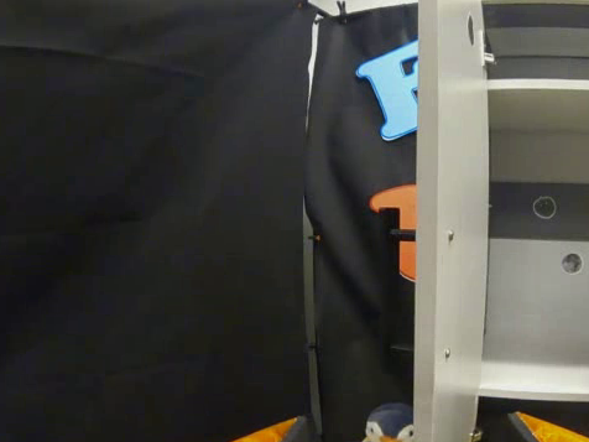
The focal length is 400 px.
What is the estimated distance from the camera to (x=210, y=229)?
36.64 inches

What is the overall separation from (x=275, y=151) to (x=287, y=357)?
2.171 ft

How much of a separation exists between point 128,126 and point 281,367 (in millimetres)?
828

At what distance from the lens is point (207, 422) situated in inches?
34.69

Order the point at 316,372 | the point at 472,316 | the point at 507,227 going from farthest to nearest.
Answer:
1. the point at 316,372
2. the point at 507,227
3. the point at 472,316

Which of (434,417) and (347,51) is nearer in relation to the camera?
(434,417)

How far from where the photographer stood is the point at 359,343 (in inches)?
45.15

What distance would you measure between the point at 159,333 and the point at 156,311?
56 mm

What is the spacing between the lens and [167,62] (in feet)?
2.64

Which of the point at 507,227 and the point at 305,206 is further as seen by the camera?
the point at 305,206

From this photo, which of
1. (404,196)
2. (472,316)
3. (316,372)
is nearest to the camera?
(472,316)

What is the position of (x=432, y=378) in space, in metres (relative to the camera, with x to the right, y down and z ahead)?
(0.083, 0.115, 0.223)

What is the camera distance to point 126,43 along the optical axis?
0.72 meters

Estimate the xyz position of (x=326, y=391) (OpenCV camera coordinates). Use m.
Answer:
(0.074, 0.637, 1.202)

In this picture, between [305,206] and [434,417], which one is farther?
[305,206]

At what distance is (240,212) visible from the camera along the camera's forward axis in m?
1.00

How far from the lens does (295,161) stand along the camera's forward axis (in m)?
1.13

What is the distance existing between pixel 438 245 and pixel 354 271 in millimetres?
915

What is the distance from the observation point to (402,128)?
3.507 ft

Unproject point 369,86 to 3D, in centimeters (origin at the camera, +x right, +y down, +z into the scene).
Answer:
(20.3, -46.8, 112.8)

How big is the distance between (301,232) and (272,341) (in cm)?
36.3

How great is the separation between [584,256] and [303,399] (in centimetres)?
96.5

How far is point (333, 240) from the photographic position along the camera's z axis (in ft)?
3.75
